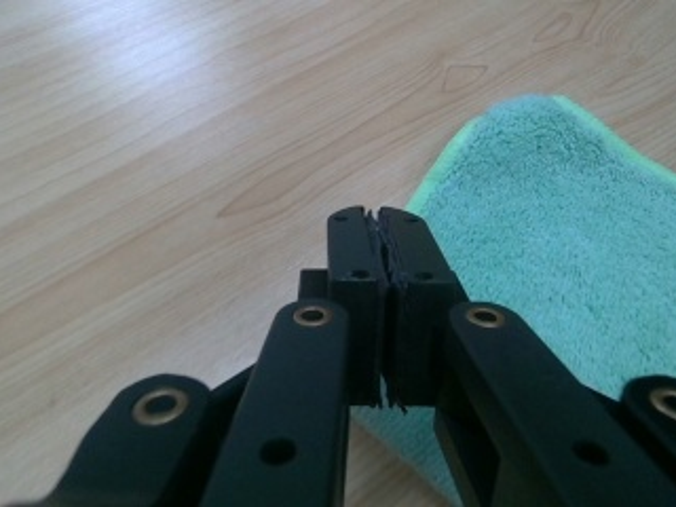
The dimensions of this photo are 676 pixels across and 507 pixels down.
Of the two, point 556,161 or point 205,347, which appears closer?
point 205,347

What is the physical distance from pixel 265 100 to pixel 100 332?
125mm

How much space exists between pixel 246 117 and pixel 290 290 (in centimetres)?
9.0

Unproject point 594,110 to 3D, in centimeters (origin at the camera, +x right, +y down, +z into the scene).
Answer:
(12.6, -7.0, 22.3)

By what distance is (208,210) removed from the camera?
18.7 centimetres

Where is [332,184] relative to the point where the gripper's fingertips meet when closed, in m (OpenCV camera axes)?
(-0.008, -0.025, 0.087)

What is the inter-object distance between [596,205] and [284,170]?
13.5cm

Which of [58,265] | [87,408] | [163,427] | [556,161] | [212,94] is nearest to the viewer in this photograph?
[163,427]

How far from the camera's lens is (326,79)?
22.5cm

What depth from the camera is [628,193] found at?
7.80 inches

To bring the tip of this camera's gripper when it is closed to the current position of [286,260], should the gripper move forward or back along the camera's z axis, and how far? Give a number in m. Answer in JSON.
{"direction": "forward", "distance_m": 0.069}

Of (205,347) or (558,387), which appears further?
(205,347)

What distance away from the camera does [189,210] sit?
18.6 cm

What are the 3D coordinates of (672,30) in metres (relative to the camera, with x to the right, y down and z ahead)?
(0.189, -0.126, 0.255)

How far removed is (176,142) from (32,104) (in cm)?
7.2

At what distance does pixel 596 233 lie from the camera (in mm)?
188

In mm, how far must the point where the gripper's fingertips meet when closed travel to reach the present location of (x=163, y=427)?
63

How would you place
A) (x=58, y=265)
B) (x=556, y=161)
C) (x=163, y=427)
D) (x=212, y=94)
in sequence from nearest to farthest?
(x=163, y=427), (x=58, y=265), (x=556, y=161), (x=212, y=94)

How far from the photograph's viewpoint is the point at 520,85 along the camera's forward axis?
22.9cm

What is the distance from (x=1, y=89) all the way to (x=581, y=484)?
0.879ft

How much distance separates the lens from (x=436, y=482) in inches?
5.24

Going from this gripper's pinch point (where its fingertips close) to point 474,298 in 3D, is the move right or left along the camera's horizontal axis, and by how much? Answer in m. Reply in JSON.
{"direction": "right", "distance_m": 0.045}

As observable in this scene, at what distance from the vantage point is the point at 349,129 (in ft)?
0.690

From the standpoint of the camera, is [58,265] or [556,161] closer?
[58,265]

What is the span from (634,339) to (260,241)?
14.4 centimetres

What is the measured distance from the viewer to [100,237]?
0.179 m

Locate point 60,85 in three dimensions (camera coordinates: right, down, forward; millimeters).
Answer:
(-132, -80, 217)
